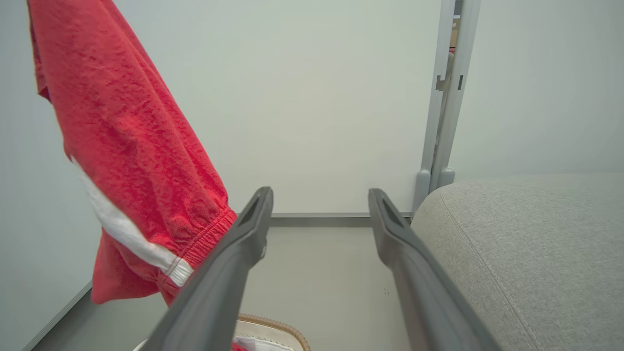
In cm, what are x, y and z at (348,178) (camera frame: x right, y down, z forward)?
(11.8, 1.3, 76.0)

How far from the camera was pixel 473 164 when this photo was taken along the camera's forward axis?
2.296 feet

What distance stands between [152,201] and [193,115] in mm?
629

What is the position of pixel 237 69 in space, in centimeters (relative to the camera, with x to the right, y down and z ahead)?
(-20.2, -28.5, 64.5)

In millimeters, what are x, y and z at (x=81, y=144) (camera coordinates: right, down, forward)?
(-146, -19, 146)

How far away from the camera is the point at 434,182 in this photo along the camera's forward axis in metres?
0.729

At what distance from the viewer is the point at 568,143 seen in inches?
25.02

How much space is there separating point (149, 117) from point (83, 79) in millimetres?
41

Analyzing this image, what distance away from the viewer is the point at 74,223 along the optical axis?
59.5 centimetres

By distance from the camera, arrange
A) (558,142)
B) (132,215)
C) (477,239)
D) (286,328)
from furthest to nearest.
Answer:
(558,142) > (286,328) > (477,239) > (132,215)

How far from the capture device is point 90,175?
0.490 ft

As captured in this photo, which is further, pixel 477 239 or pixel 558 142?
pixel 558 142

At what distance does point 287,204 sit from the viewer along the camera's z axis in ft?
2.727

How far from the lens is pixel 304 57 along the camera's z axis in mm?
615

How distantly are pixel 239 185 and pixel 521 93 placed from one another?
0.851 m

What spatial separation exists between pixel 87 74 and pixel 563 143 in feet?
3.208

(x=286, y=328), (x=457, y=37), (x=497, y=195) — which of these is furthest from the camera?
(x=457, y=37)

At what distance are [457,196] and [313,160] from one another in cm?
42.1

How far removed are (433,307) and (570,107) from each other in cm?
86.5

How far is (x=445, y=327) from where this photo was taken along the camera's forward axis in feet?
0.178

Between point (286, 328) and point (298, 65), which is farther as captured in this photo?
point (298, 65)

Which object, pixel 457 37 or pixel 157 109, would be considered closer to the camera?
pixel 157 109

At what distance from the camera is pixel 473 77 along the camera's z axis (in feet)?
1.962
